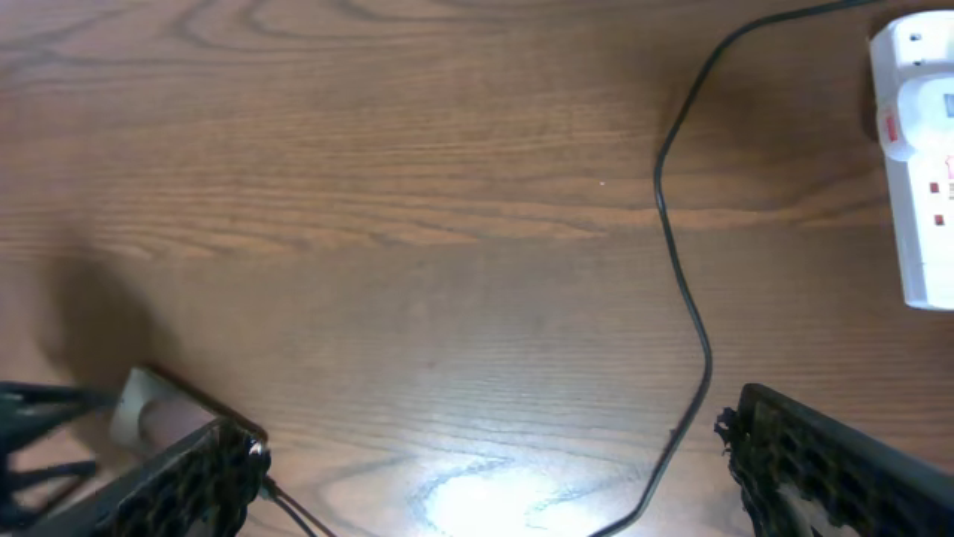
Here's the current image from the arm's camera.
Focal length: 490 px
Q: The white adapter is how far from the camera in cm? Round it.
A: Around 33 cm.
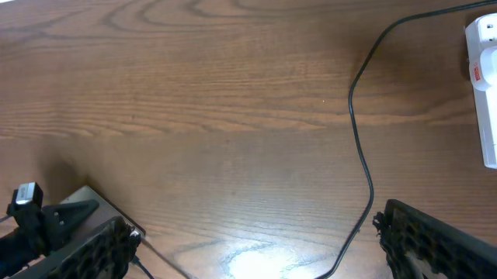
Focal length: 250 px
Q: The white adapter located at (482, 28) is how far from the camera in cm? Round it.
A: Around 33 cm.
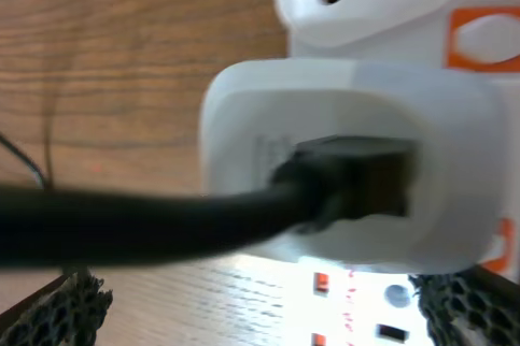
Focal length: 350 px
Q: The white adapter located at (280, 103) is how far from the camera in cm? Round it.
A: Around 7 cm.
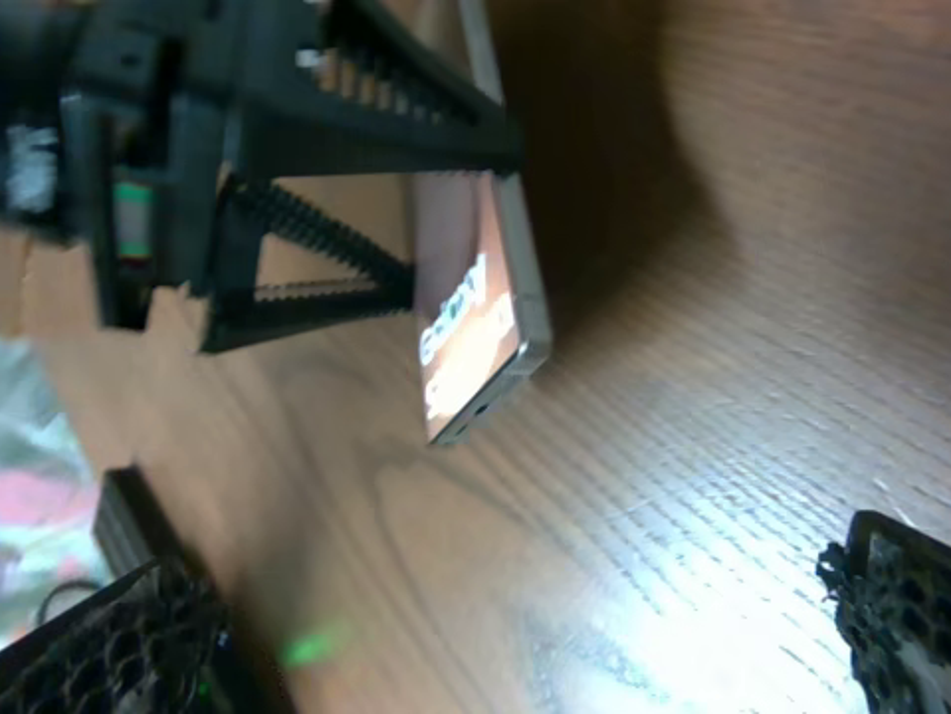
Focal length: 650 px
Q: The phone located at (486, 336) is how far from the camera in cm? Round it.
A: Around 17 cm.
